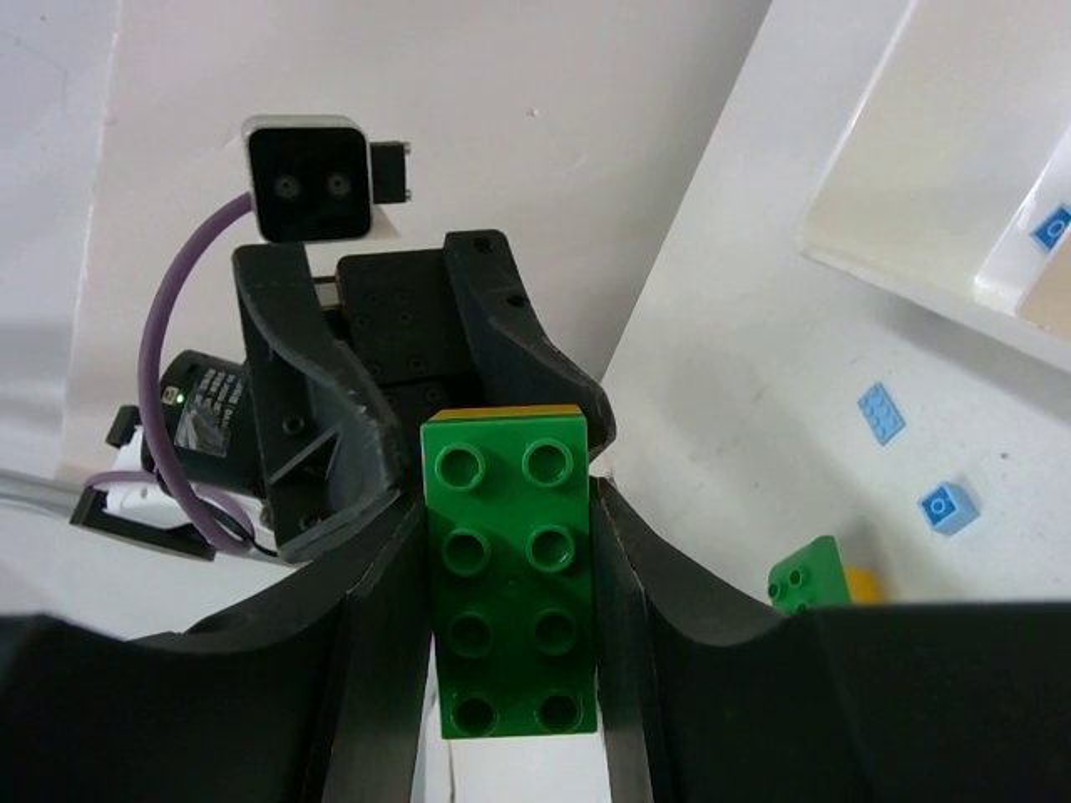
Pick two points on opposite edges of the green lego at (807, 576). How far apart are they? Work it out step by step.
Physical span ≈ 3.7 cm
Edge pixels: (768, 586), (842, 568)
Span in the image = √((842 − 768)² + (586 − 568)²) = 76 px
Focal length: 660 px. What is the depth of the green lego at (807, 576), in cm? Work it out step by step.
Distance = focal length × physical span / span in the image = 660 × 3.7 / 76 = 32.1 cm
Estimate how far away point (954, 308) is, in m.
0.20
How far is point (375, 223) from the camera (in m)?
0.26
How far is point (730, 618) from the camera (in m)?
0.07
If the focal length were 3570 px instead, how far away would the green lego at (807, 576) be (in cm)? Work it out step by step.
Distance = focal length × physical span / span in the image = 3570 × 3.7 / 76 = 173.8 cm
